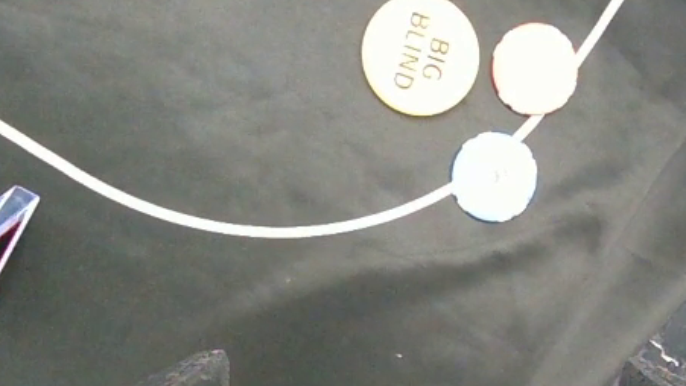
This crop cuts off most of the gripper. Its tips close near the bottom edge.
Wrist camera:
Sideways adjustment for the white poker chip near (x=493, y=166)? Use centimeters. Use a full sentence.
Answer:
In the left-right direction, the white poker chip near (x=493, y=166) is displaced from the claw by 3.1 cm right.
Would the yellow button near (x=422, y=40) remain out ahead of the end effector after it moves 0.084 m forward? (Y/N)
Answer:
Y
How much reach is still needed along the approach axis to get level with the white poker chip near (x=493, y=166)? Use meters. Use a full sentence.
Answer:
The along-axis distance from the fingertips to the white poker chip near (x=493, y=166) works out to 0.150 m.
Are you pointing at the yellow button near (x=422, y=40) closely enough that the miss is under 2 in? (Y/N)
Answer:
Y
